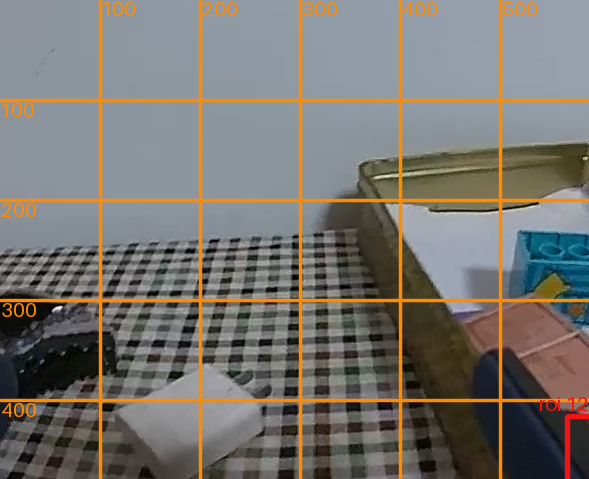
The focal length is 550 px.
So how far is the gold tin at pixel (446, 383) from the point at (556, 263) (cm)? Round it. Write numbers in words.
Eight centimetres
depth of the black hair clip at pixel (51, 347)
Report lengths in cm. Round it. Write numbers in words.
Twenty-three centimetres
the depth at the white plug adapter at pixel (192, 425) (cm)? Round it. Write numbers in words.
Twenty centimetres
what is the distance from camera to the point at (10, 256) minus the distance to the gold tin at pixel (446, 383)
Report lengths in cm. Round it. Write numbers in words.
Fourteen centimetres
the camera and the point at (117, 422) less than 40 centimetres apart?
Yes
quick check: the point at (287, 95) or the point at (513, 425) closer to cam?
The point at (513, 425)
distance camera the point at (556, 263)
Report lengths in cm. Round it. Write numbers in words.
Twenty-four centimetres
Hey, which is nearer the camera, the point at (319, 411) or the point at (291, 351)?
The point at (319, 411)
